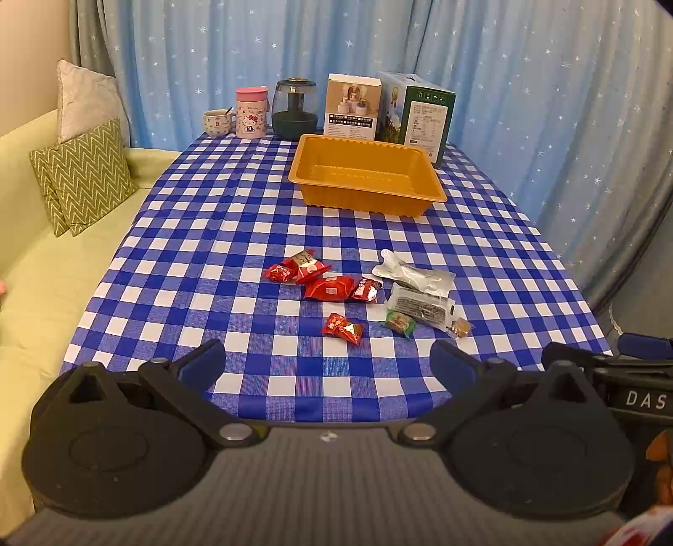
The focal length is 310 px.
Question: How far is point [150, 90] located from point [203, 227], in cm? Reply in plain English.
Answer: Between point [150, 90] and point [203, 227], the distance is 107.3 cm.

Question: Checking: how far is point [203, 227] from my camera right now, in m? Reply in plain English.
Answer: The range from the camera to point [203, 227] is 0.492 m.

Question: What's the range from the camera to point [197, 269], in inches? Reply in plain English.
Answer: The distance between the lens and point [197, 269] is 16.6 in.

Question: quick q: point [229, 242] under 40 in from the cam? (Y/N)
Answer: Y

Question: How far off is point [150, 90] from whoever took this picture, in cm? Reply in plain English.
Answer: Point [150, 90] is at a depth of 106.0 cm.

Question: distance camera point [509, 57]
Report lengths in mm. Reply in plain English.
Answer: The depth of point [509, 57] is 717 mm.

